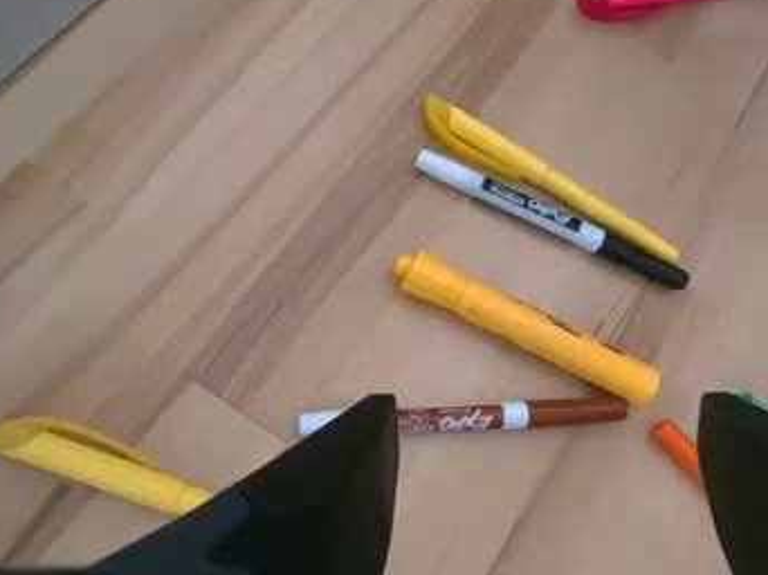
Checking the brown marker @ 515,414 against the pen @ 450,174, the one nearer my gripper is the brown marker.
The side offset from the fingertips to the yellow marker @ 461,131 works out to 2.3 centimetres left.
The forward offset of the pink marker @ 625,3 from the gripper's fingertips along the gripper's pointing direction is 30.2 centimetres.
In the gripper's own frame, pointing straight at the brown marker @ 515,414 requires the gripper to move down.
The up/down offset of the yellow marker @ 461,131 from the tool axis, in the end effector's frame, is 1.8 centimetres up.
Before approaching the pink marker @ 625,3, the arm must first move 5.8 centimetres right and 7.4 centimetres up.
